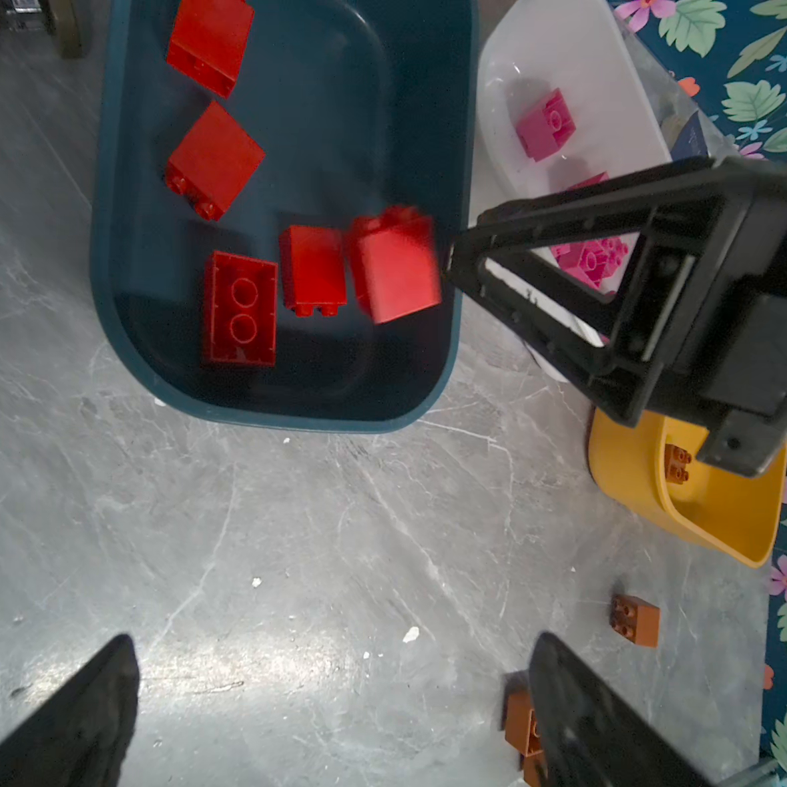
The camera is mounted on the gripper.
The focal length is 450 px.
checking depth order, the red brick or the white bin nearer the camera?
red brick
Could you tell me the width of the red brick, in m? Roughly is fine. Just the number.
0.04
